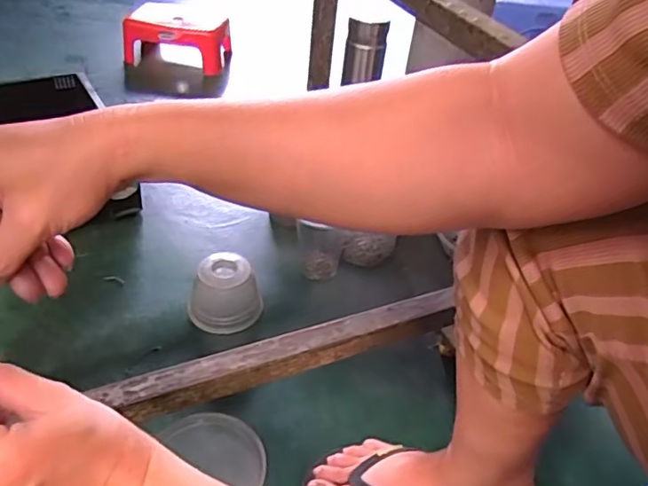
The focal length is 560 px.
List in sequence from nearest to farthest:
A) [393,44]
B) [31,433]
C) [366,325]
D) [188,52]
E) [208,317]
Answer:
1. [31,433]
2. [366,325]
3. [208,317]
4. [393,44]
5. [188,52]

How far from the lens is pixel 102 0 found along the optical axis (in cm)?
176.6

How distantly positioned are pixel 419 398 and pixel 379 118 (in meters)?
0.52

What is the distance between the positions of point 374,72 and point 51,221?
93.4 cm

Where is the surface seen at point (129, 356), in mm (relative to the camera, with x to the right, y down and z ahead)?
(-250, 145, 716)

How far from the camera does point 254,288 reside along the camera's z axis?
2.448 ft

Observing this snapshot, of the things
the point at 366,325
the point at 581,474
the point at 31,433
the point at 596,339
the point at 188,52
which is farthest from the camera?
the point at 188,52

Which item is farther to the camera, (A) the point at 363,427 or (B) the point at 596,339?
(A) the point at 363,427

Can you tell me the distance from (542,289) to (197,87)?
1.26m

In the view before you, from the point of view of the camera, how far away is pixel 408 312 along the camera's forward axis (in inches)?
23.37

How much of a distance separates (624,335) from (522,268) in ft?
0.23

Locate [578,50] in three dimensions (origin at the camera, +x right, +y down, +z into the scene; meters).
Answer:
(0.109, -0.082, 0.238)

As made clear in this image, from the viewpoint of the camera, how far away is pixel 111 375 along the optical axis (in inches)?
27.15

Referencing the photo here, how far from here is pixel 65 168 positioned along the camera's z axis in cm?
27.3

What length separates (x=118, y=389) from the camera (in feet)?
1.61

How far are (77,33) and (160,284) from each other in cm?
106.9

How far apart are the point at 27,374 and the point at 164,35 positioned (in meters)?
1.20

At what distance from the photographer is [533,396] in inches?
15.87

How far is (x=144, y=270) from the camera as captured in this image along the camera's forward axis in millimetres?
837

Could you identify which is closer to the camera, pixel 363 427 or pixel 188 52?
pixel 363 427

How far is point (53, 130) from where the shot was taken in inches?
11.03

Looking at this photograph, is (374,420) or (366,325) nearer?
(366,325)

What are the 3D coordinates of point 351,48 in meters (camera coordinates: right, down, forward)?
(0.055, -0.383, 1.095)
